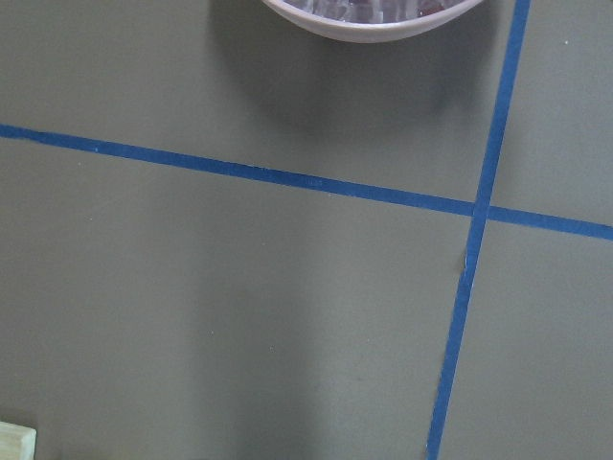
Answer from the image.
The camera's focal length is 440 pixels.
The range from the camera to pixel (299, 145) is 32.4 cm.
The actual distance between pixel (179, 36) and pixel (45, 78) is close to 10.8 cm.
Along the camera's viewing axis, pixel (179, 36) is 32.5 cm out.
The distance from pixel (15, 112) to pixel (571, 304) is 43.7 cm.
In this image, the depth of pixel (116, 153) is roughly 33.4 cm.
